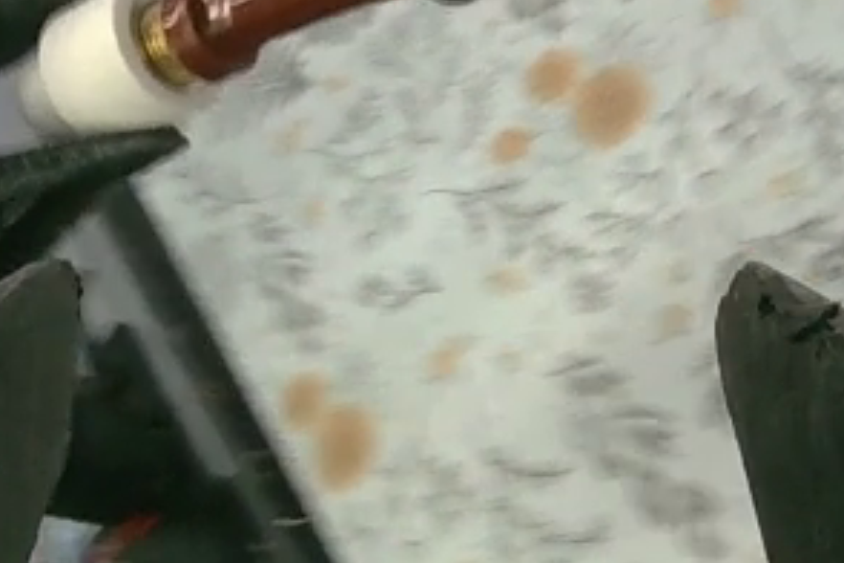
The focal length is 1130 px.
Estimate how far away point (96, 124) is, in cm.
28.1
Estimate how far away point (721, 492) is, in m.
0.403
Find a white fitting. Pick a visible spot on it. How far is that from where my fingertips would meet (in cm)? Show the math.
Where the fingertips would meet: at (395, 292), depth ≈ 14.9 cm
White fitting: at (87, 84), depth ≈ 27.4 cm
Forward = object depth - fingertip depth = 27.4 - 14.9 = 12.5 cm
Right of the fingertips ≈ -7.7 cm
Down from the fingertips ≈ -3.6 cm
Distance = sqrt(forward^2 + right^2 + down^2) = sqrt(12.5^2 + (-7.7)^2 + (-3.6)^2) = 15.1 cm
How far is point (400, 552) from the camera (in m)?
0.486
